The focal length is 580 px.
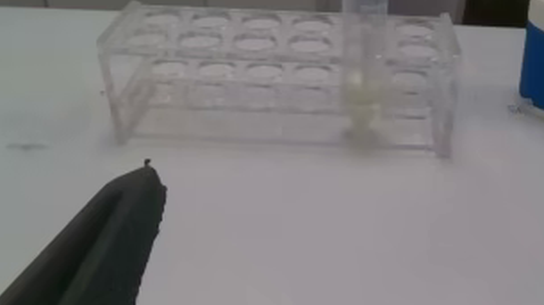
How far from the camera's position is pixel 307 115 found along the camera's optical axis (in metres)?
0.41

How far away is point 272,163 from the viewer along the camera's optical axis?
40.5cm

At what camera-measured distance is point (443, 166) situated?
0.40 meters

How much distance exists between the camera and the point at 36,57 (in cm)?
55.8

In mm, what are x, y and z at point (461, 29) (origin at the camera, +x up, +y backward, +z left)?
(125, -588, -193)

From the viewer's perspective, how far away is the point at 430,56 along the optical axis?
396 mm

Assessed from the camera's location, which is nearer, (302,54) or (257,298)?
(257,298)

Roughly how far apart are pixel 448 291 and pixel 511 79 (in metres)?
0.27

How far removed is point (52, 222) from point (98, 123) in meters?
0.11

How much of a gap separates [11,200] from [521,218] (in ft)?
1.05

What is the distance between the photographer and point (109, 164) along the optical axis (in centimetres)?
41.3

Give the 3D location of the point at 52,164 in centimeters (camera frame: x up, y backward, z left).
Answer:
(-1.0, -41.5, 14.9)

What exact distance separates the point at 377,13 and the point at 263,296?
0.20 meters

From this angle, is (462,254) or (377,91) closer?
(462,254)

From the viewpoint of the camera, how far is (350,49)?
39.0 cm

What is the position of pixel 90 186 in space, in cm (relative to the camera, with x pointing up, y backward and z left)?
(-2.3, -39.2, 11.7)

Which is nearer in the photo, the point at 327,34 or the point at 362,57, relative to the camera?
the point at 362,57

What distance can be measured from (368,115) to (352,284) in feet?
0.47

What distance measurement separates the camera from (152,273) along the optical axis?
0.32 metres

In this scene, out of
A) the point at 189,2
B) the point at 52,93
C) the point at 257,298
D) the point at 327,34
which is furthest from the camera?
the point at 189,2

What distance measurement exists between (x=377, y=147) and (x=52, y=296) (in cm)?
34.5

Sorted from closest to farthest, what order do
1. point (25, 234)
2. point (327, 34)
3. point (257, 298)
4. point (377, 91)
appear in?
1. point (257, 298)
2. point (25, 234)
3. point (377, 91)
4. point (327, 34)

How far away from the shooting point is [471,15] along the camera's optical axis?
253.7 centimetres
